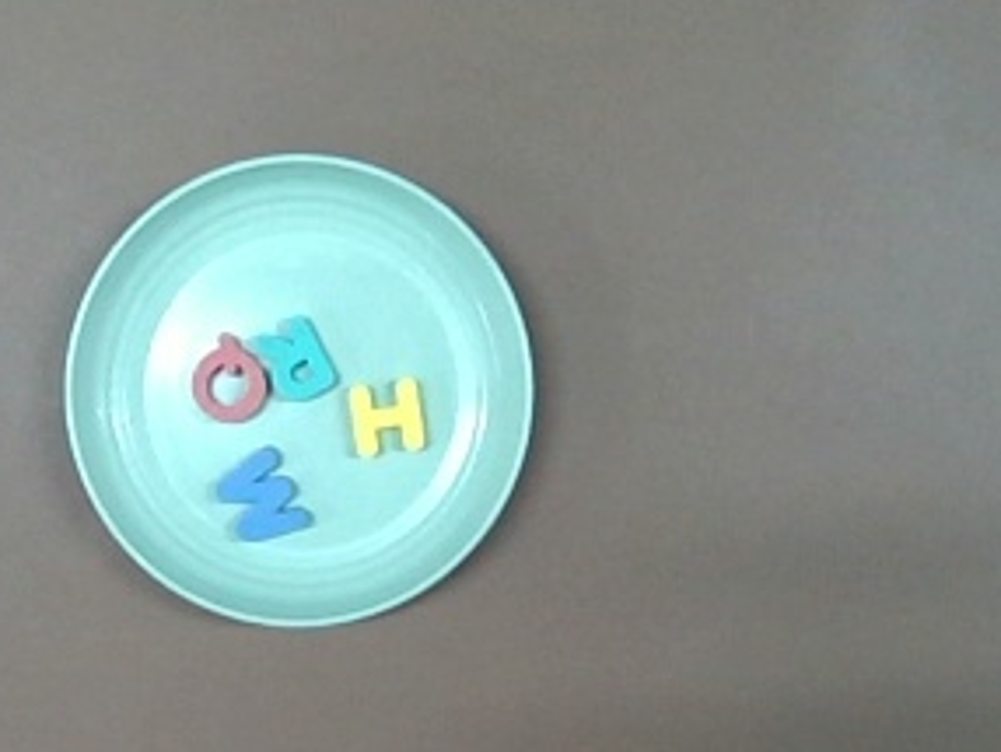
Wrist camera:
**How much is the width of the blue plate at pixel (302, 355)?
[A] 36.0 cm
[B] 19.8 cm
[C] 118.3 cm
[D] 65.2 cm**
B

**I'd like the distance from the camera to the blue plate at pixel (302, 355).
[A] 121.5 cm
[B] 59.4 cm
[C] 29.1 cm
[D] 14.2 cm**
B

